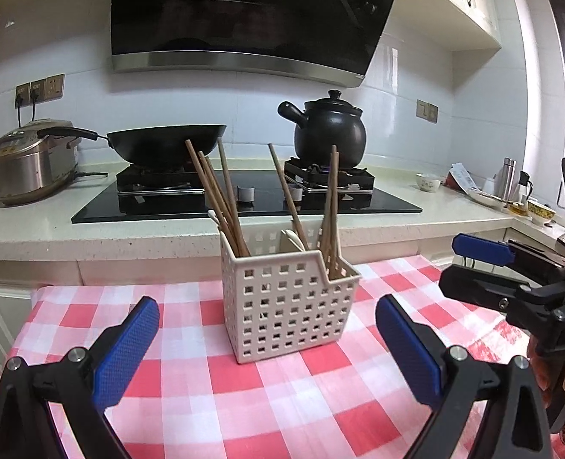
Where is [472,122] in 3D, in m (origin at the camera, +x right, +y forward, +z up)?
(1.040, 1.065, 0.569)

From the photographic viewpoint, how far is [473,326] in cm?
34.1

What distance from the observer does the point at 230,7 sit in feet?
1.860

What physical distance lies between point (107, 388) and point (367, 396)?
0.274 meters

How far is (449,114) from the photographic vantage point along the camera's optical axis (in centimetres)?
117.7

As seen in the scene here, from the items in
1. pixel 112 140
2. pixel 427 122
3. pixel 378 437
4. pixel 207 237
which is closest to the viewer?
pixel 378 437

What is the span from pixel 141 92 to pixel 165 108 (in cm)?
10.9

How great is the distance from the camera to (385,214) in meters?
0.565

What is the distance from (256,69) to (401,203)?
2.063ft

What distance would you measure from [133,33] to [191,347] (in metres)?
0.849

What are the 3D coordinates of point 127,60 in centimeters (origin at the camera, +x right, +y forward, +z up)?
(-48.5, 60.4, 54.0)

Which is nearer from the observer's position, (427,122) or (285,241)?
(285,241)

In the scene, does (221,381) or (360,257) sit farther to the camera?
(360,257)

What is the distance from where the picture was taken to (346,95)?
38.69 inches

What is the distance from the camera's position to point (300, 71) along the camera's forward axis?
2.648 ft

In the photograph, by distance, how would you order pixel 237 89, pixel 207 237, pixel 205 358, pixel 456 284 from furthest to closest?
pixel 237 89
pixel 207 237
pixel 205 358
pixel 456 284

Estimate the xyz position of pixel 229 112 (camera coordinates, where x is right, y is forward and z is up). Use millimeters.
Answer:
(-187, 871, 424)

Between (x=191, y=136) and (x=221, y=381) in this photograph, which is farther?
(x=191, y=136)

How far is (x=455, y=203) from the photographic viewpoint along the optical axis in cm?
81.0

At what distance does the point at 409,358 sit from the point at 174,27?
893 mm

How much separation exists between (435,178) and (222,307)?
95.6 centimetres

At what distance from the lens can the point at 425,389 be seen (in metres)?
0.065

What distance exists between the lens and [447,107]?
115.9cm
